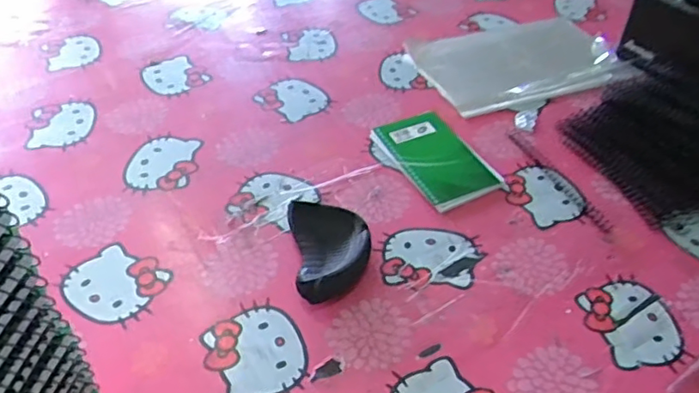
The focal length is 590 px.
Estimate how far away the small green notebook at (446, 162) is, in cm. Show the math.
Opposite edges: (370, 132), (505, 185)
Real span ~ 15.2 cm
Apparent span = sqrt((505 - 370)**2 + (185 - 132)**2) = 145 px
Distance from the camera = focal length * real span / apparent span = 590 * 15.2 / 145 = 61.8 cm
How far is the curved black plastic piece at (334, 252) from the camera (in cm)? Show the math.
Opposite edges: (318, 203), (318, 304)
Real span ~ 8.8 cm
Apparent span = 304 - 203 = 101 px
Distance from the camera = focal length * real span / apparent span = 590 * 8.8 / 101 = 51.4 cm
